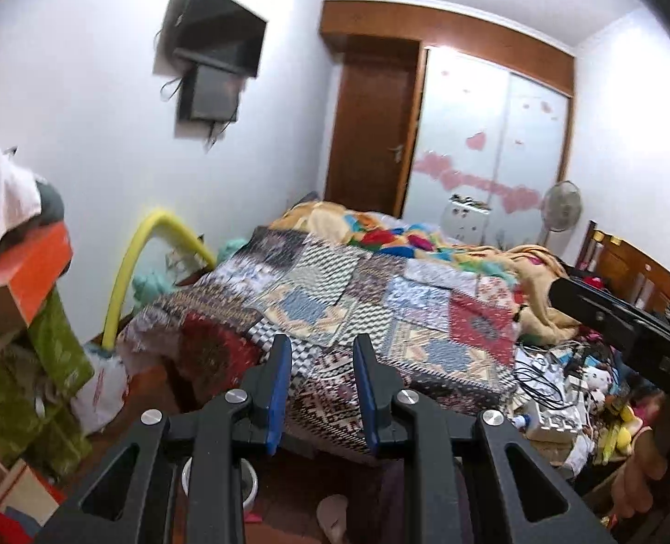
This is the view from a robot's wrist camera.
What's the distance from my viewpoint to point x=381, y=158 in centimetres? -> 295.5 centimetres.
Please report the distance between the lens and point x=467, y=367. [centimetres] -> 59.0 centimetres.
Which is farther out, point x=123, y=233 or point x=502, y=141? -> Point x=502, y=141.
